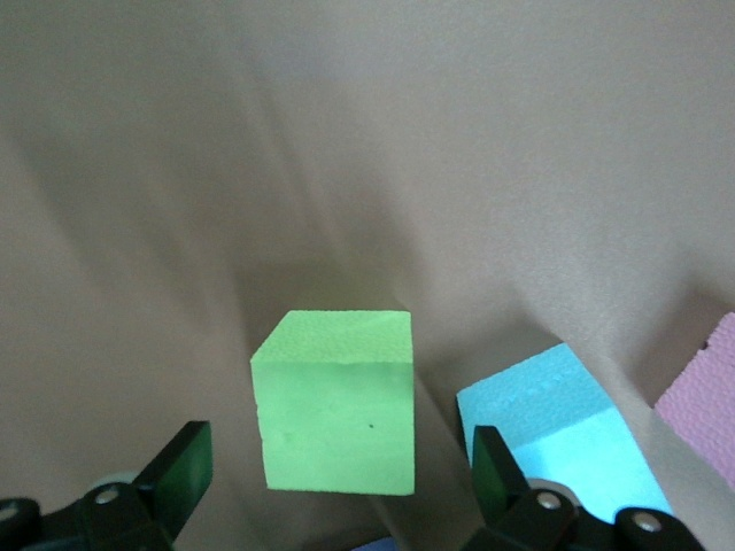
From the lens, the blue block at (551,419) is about 0.17 m away.
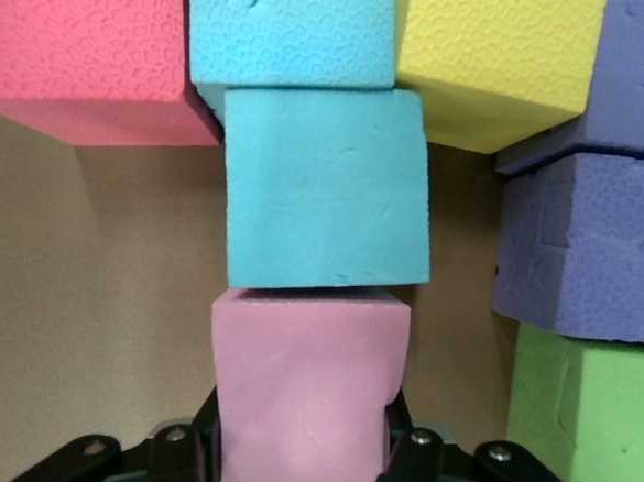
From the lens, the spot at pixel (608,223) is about 0.13 m away.
